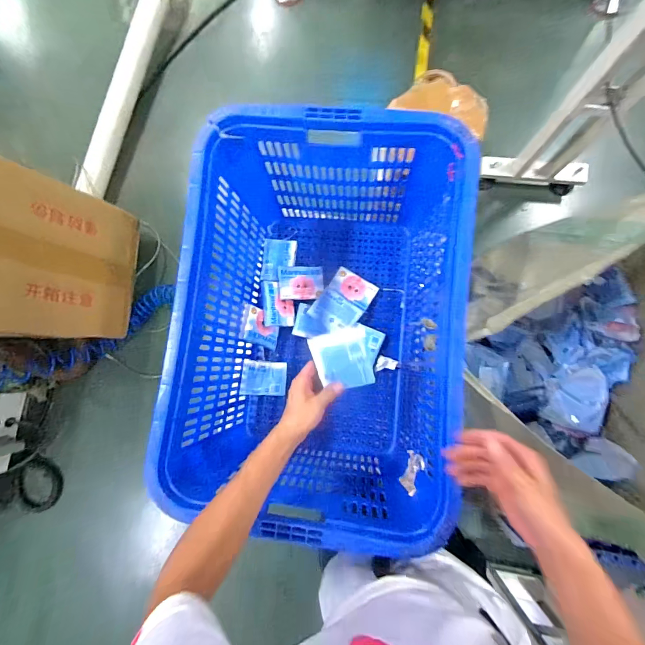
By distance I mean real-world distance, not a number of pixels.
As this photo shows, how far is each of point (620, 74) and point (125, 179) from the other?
209.4cm

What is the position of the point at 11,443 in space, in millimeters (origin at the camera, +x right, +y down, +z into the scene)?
(-1490, 581, 1632)

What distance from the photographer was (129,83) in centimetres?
180.7

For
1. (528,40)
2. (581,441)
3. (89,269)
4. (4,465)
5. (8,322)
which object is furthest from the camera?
(528,40)

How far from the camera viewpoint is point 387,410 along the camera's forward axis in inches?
35.89

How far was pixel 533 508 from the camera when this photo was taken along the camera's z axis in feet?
1.223

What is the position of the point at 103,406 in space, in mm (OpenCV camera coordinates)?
(-1133, 434, 1763)

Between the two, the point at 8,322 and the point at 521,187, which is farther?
the point at 521,187

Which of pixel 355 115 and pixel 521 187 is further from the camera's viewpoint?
pixel 521 187

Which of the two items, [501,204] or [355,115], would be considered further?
[501,204]

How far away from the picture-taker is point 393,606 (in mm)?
447

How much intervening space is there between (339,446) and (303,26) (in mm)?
2465

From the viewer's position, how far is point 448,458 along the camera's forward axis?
465 mm

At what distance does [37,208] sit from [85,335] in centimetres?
52.5

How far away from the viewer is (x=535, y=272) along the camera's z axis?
72.7cm

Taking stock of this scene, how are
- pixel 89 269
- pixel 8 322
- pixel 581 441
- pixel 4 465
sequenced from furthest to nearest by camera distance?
pixel 4 465 > pixel 89 269 > pixel 8 322 > pixel 581 441

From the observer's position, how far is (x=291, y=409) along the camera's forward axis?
21.73 inches

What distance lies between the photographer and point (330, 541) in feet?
1.803

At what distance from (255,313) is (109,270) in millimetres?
991

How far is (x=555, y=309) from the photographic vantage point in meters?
0.832

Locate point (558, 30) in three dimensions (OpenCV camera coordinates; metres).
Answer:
(1.359, -1.679, 1.959)

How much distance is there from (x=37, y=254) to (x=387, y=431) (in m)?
1.397

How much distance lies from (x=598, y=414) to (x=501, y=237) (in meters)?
1.273
